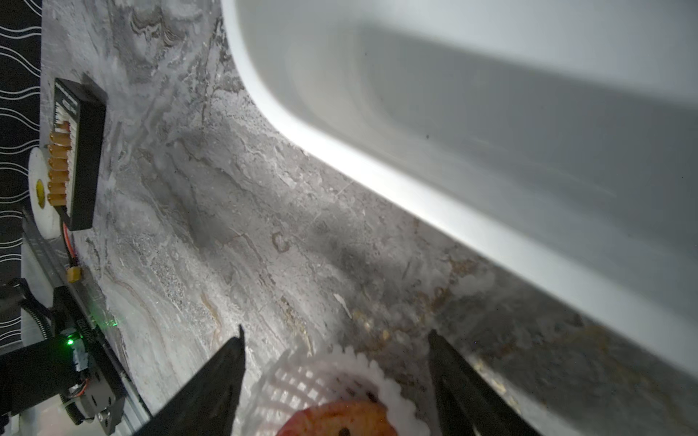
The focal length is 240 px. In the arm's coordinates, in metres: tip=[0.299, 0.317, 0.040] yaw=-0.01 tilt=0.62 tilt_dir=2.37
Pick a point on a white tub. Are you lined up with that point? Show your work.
White tub: pixel (512, 115)
Where the gripper would land if it went straight down: (369, 317)
Error right in the picture: about 0.056 m
Error up in the picture: about 0.086 m
Picture right, in the arm's axes = (cos(yaw), sin(yaw)) = (cos(-0.01), sin(-0.01)) = (1.000, -0.010)
Picture up, in the arm's axes = (-sin(yaw), cos(yaw)) = (0.010, 1.000)
Move = error right * picture right + error up * picture up = 0.056 * (1.000, -0.010) + 0.086 * (0.010, 1.000) = (0.057, 0.085) m
New position = tip + move = (0.299, 0.317) + (0.057, 0.085) = (0.356, 0.402) m
Distance to move = sqrt(0.057^2 + 0.085^2) = 0.102 m
Lined up (within 0.02 m)? 0.102 >= 0.02, so no
